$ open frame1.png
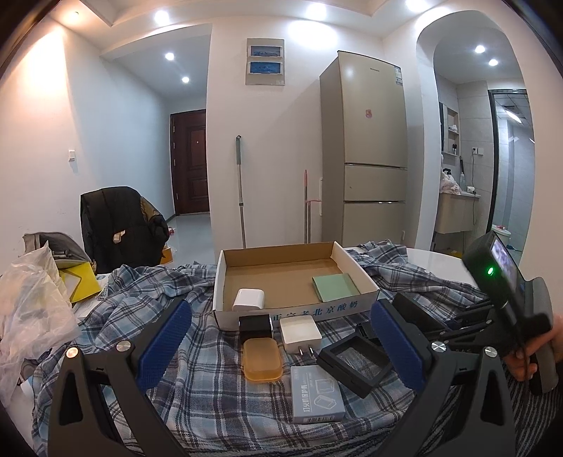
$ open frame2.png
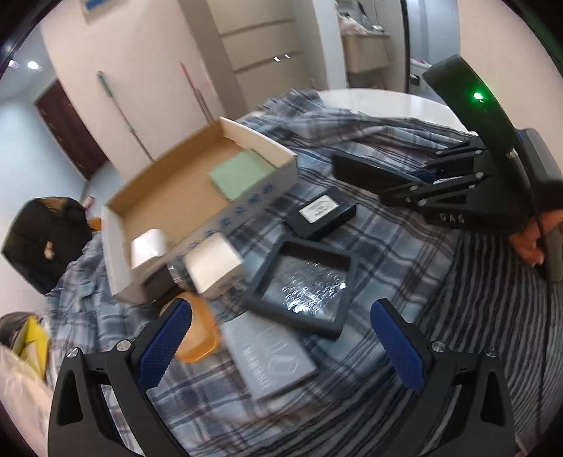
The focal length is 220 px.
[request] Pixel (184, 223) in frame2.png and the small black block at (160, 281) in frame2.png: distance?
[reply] 94 millimetres
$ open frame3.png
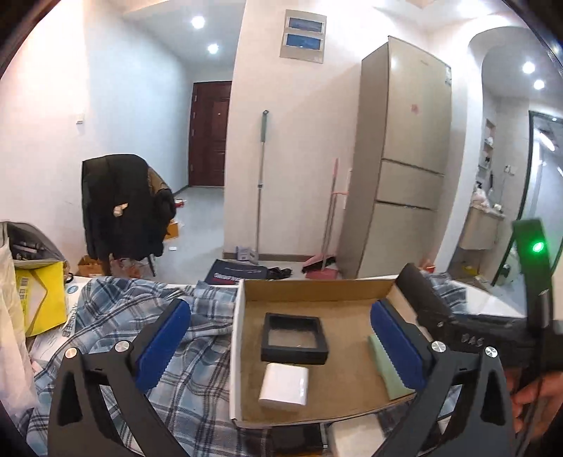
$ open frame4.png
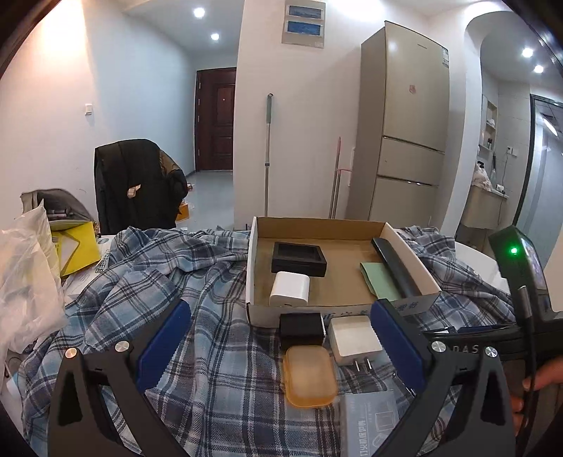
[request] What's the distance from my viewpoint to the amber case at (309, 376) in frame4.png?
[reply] 148 millimetres
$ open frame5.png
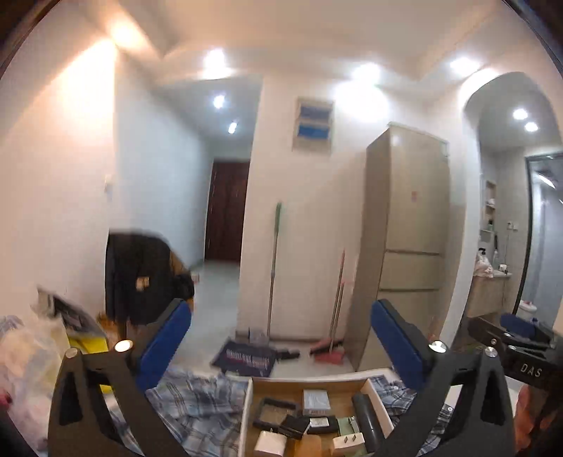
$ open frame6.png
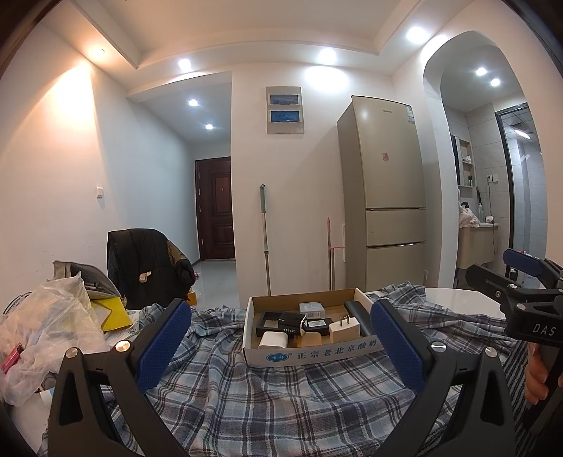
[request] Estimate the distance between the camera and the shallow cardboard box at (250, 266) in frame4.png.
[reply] 238 millimetres
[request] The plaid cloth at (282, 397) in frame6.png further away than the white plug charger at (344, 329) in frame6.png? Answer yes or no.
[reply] no
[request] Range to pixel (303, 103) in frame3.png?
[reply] 1320 millimetres
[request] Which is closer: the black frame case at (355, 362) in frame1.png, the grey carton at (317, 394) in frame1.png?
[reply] the grey carton
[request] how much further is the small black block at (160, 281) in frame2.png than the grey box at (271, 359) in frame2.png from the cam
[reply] 44 millimetres
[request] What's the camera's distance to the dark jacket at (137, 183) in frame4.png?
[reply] 1078 millimetres
